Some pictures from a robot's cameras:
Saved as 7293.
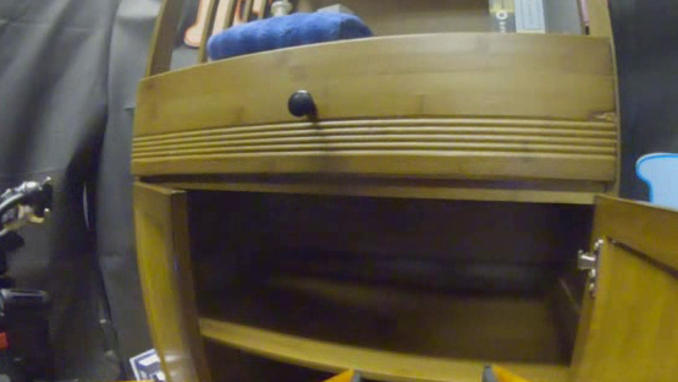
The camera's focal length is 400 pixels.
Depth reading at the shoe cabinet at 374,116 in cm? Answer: 32.6
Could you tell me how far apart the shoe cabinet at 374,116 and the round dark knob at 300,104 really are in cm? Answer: 6.8
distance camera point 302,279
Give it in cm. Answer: 67.0
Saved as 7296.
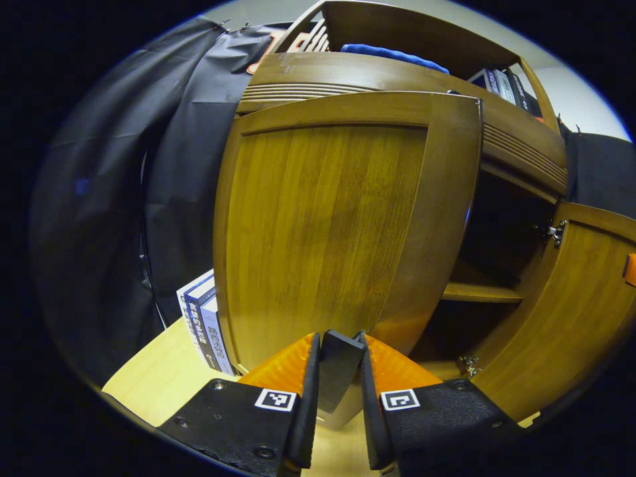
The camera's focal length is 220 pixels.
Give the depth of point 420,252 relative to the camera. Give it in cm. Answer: 11.7
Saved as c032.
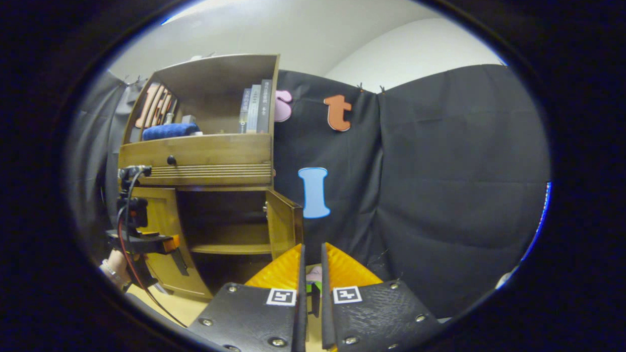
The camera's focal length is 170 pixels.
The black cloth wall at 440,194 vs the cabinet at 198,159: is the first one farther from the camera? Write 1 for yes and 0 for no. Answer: 1
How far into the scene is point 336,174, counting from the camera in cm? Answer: 89.8
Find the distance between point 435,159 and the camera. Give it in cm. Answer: 63.9
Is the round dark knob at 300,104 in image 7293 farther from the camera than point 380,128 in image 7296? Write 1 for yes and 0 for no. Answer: 1
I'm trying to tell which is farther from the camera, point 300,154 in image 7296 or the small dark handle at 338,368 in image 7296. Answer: point 300,154 in image 7296
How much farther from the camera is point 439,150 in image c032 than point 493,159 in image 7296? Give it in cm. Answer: 43.0
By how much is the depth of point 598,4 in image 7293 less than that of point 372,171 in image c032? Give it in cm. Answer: 71.4
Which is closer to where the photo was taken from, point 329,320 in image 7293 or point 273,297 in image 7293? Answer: point 329,320 in image 7293
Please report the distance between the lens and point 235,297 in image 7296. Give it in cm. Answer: 26.3
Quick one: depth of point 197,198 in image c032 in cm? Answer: 58.6
